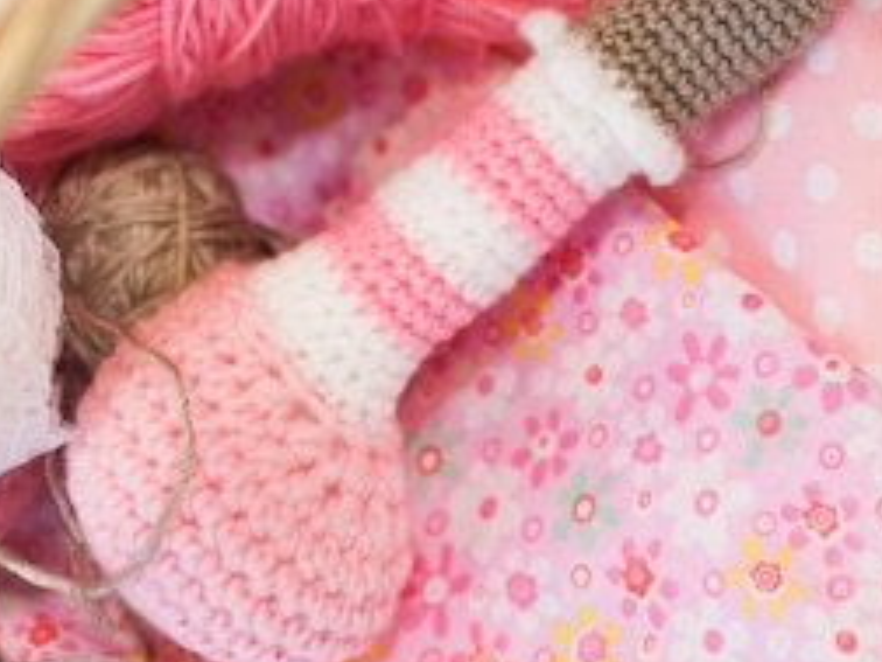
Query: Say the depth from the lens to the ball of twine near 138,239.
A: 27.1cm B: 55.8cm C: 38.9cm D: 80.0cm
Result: B
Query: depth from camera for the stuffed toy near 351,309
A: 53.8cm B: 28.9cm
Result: A
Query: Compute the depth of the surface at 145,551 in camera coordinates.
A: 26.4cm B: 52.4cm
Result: B
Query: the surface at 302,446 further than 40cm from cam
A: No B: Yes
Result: B
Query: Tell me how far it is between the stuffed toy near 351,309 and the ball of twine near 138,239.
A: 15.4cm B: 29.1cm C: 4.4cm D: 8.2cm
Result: C
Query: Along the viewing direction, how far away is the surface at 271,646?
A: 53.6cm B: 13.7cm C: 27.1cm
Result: A
